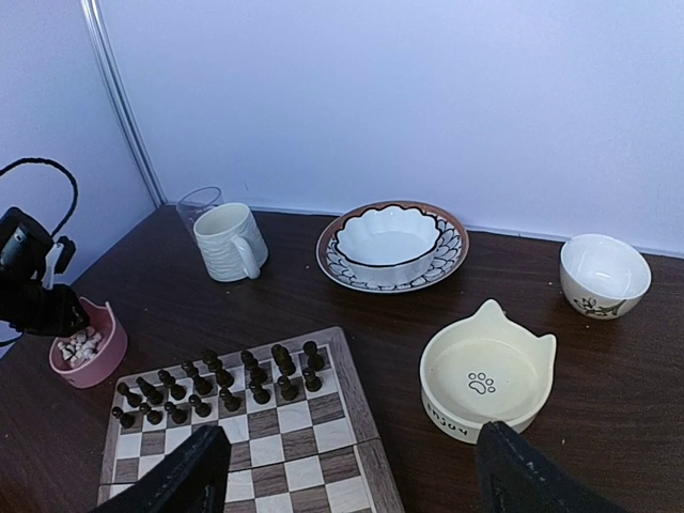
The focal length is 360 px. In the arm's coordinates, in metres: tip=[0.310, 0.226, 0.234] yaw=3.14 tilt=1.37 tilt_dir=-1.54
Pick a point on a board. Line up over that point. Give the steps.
Board: at (307, 454)
Where the gripper would land: below the image
Offset right in the image ≈ -0.072 m
Offset up in the image ≈ 0.084 m
Image right, in the arm's axes = (cos(yaw), sin(yaw)) = (cos(3.14), sin(3.14)) = (-1.000, 0.002)
Image up, in the arm's axes = (-sin(yaw), cos(yaw)) = (-0.002, -1.000)
Move = offset right * image right + offset up * image up = -0.072 * (-1.000, 0.002) + 0.084 * (-0.002, -1.000) = (0.072, -0.084) m
New position = tip + move = (0.310, 0.226) + (0.072, -0.084) = (0.382, 0.142) m
Length of the move = sqrt(0.072^2 + (-0.084)^2) = 0.111 m
Lined up already (within 0.02 m)? 0.111 >= 0.02, so no
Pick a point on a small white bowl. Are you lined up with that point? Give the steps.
Small white bowl: at (604, 273)
Where the gripper would land: below the image
Offset right in the image ≈ 0.294 m
Offset up in the image ≈ 0.250 m
Image right, in the arm's axes = (cos(yaw), sin(yaw)) = (cos(3.14), sin(3.14)) = (-1.000, 0.002)
Image up, in the arm's axes = (-sin(yaw), cos(yaw)) = (-0.002, -1.000)
Move = offset right * image right + offset up * image up = 0.294 * (-1.000, 0.002) + 0.250 * (-0.002, -1.000) = (-0.294, -0.249) m
New position = tip + move = (0.310, 0.226) + (-0.294, -0.249) = (0.016, -0.023) m
Length of the move = sqrt((-0.294)^2 + (-0.249)^2) = 0.385 m
Lined up (within 0.02 m)? 0.385 >= 0.02, so no
